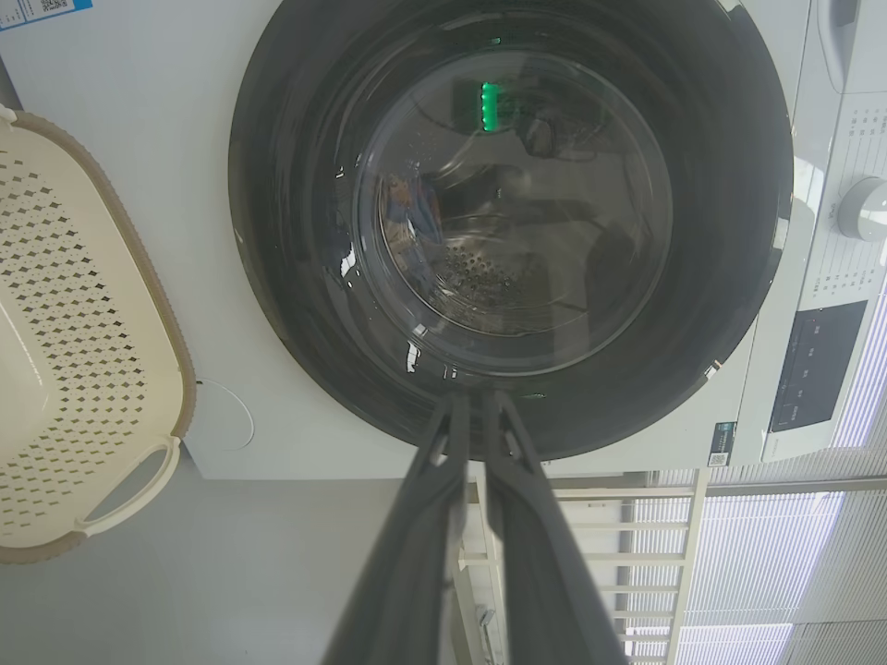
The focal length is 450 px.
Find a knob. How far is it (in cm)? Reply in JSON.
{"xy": [871, 209], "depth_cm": 37.6}
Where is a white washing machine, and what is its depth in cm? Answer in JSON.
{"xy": [481, 178], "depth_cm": 40.7}
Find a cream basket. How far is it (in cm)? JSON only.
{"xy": [46, 386], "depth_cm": 41.0}
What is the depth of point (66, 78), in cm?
37.9
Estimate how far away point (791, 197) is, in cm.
36.0
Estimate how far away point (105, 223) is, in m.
0.368
